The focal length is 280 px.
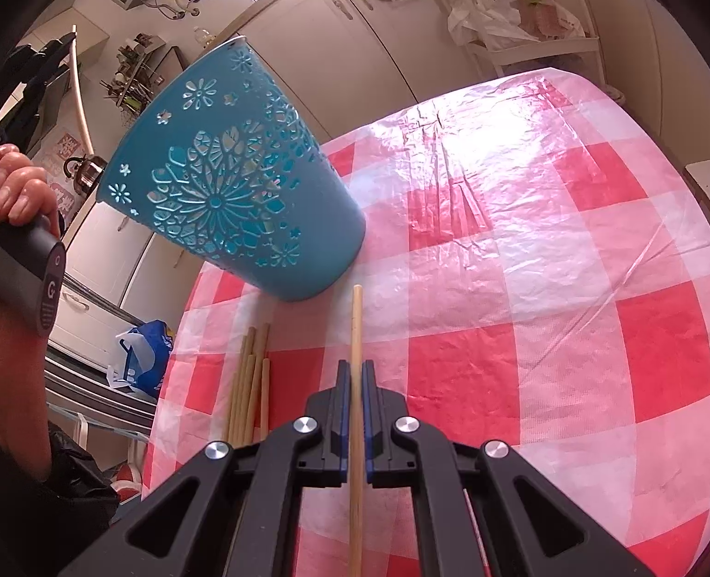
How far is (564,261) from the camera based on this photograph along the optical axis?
11.6 cm

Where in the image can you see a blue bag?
(142, 355)

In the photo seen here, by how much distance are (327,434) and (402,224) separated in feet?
0.489

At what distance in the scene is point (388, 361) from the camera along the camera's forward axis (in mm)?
148

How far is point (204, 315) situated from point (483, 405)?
28.6 cm

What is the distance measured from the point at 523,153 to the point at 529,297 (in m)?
0.113

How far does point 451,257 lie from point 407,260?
2.9 cm

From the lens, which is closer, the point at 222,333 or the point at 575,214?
the point at 575,214

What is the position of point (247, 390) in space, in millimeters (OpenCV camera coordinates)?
(-81, 76, 192)

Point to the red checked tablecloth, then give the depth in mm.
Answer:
(562, 337), 102 mm

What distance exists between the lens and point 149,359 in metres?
0.593

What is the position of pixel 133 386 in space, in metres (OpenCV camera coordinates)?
(-0.600, 0.257, 0.559)

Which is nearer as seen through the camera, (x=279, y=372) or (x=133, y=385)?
(x=279, y=372)

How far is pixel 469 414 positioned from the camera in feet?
0.365

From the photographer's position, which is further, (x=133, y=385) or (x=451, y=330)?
(x=133, y=385)

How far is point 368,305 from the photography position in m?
0.174

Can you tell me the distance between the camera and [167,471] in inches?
7.71

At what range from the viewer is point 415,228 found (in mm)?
183

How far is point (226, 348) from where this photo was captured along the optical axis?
9.19 inches
